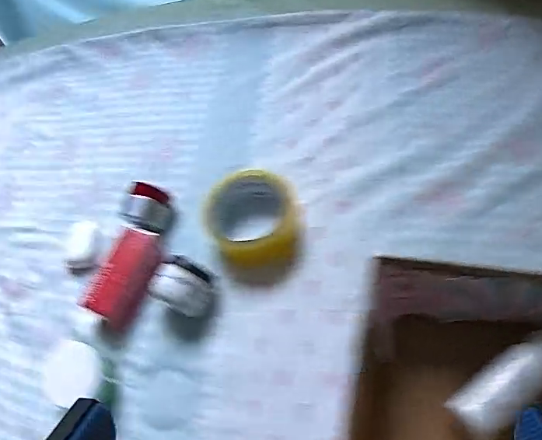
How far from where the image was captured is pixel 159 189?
0.527 metres

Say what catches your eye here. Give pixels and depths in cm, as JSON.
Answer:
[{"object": "yellow tape roll", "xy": [254, 215], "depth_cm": 52.6}, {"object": "small white bottle", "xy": [83, 245], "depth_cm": 54.2}, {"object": "red-capped silver can", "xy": [148, 207], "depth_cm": 51.9}, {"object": "white-lidded green jar", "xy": [75, 371], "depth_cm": 42.5}, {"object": "red tube", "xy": [126, 272], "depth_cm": 48.6}, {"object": "cardboard box", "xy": [389, 361], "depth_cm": 40.5}]

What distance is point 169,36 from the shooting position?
72.8 centimetres

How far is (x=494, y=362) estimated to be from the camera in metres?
0.381

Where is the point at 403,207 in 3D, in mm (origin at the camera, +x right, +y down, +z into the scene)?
(138, -15, 489)

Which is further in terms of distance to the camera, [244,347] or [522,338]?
[244,347]

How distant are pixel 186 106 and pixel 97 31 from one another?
323mm

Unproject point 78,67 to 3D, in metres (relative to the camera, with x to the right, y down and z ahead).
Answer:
(-0.335, -0.269, 0.754)

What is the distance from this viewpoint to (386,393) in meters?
0.391

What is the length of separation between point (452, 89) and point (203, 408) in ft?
1.545

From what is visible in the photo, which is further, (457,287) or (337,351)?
(337,351)

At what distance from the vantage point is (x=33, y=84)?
2.523 feet

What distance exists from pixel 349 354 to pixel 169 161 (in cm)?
33.0

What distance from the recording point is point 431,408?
14.80 inches

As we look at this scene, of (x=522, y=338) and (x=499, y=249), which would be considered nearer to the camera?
(x=522, y=338)

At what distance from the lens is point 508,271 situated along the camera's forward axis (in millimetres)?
328

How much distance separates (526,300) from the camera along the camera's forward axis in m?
0.348

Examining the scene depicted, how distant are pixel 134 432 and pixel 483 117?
524mm
